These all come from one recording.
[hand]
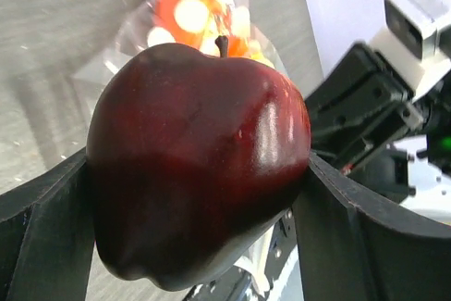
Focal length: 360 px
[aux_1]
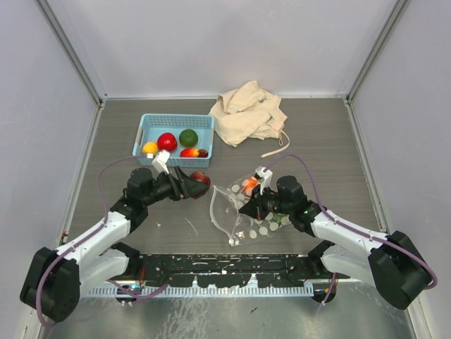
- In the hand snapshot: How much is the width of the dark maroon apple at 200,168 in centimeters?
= 6.8
